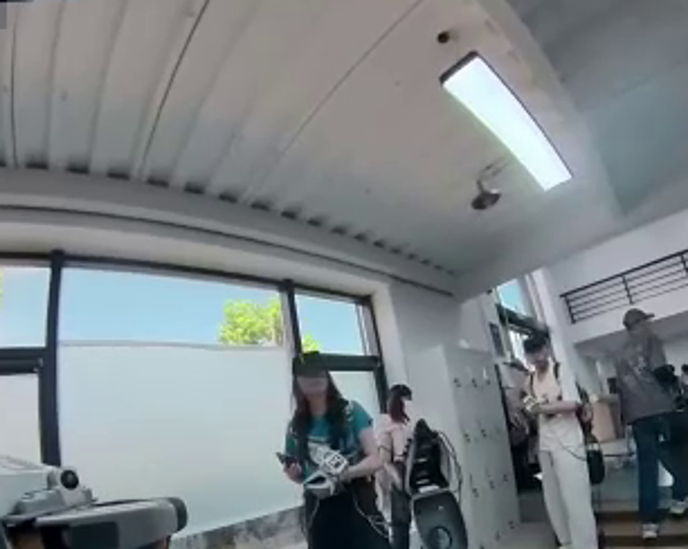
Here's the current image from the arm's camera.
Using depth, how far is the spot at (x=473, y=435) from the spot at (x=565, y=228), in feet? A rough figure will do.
7 feet

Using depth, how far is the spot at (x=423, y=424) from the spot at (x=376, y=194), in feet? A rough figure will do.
6 feet

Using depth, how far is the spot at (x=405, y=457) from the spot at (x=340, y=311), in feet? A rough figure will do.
6 feet

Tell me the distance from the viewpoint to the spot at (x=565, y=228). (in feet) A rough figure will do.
10 feet

